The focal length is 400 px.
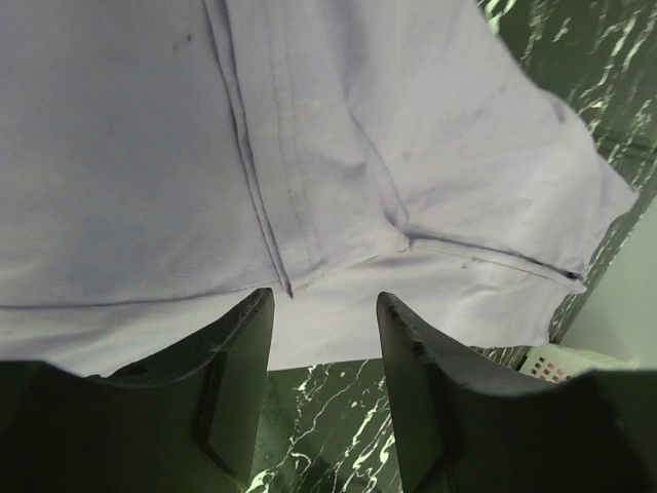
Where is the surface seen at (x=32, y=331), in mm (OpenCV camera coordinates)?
(-111, 30, 148)

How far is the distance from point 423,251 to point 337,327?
0.08 meters

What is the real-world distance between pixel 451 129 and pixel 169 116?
0.526ft

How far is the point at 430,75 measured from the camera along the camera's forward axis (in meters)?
0.21

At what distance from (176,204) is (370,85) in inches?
4.06

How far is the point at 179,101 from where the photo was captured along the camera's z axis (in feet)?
0.47

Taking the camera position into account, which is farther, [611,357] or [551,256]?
[611,357]

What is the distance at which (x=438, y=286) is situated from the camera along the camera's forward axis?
30.9 cm

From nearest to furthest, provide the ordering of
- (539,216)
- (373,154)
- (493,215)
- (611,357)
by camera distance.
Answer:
(373,154), (493,215), (539,216), (611,357)

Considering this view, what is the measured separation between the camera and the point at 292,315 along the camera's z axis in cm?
22.1

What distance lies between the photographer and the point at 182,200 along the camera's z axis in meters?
0.16

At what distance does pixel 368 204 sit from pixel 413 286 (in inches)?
3.69

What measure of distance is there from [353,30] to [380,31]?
15 millimetres

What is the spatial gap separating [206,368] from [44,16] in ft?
0.36

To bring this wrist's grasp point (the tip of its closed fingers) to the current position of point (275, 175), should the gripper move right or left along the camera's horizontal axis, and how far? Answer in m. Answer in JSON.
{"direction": "left", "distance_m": 0.022}

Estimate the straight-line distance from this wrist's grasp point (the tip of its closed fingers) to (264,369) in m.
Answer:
0.03

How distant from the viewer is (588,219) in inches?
17.69

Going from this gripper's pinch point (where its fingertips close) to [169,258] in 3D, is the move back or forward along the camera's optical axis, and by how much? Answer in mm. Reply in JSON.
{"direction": "forward", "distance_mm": 20}

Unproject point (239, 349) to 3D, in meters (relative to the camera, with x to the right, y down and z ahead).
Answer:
(-0.022, 0.024, 0.098)

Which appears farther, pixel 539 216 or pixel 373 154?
pixel 539 216

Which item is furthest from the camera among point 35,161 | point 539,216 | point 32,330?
point 539,216

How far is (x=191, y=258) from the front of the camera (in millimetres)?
175

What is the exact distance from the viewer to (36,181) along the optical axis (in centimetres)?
12.8

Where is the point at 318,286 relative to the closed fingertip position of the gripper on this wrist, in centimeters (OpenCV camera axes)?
(-0.4, 0.0, 7.2)

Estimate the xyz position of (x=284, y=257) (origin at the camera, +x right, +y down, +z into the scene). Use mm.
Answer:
(-23, 3, 201)

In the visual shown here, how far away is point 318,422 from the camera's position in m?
0.31

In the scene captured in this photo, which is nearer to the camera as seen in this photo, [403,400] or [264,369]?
[403,400]
